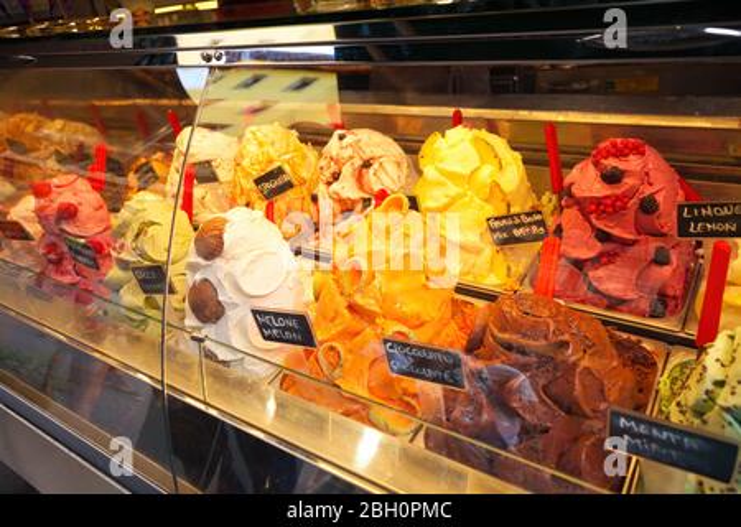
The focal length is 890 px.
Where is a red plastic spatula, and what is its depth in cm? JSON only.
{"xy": [550, 241], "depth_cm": 106.3}
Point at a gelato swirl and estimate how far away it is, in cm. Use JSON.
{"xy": [542, 391], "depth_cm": 87.7}
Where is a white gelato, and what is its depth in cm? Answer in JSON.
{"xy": [241, 285], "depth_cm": 104.9}
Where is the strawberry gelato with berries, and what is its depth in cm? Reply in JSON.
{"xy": [623, 233], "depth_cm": 103.2}
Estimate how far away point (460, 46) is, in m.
0.873
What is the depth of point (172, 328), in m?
1.105
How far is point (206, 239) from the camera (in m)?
1.067
